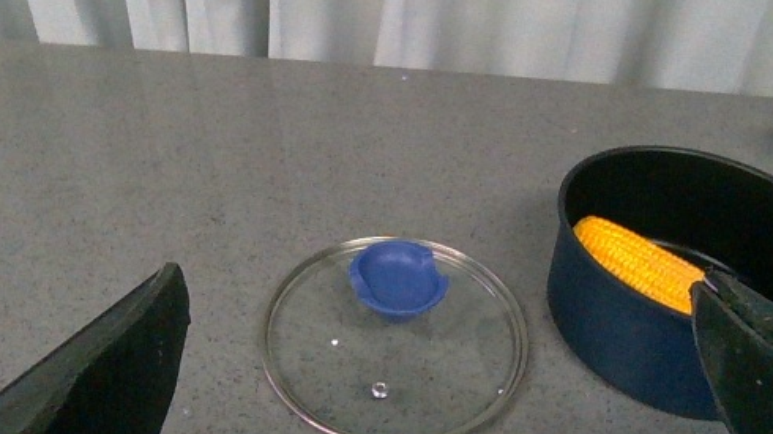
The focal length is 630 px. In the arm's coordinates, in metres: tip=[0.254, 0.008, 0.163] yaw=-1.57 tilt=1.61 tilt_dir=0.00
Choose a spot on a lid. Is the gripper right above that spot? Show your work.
Lid: pixel (379, 373)
Going straight down, the gripper lands: below the picture
Gap right in the picture ≈ 0.002 m
Gap up in the picture ≈ 0.194 m
Picture right, in the arm's axes = (cos(yaw), sin(yaw)) = (cos(-1.57), sin(-1.57)) = (0.001, -1.000)
Picture up, in the arm's axes = (-sin(yaw), cos(yaw)) = (1.000, 0.001)
Move = gap right × picture right + gap up × picture up = 0.002 × (0.001, -1.000) + 0.194 × (1.000, 0.001) = (0.194, -0.002) m
Goal = tip + move = (0.254, 0.008) + (0.194, -0.002) = (0.448, 0.006) m
Distance to move = √(0.194² + (-0.002)²) = 0.194 m
Lined up (within 0.02 m)? 0.194 ≥ 0.02, so no
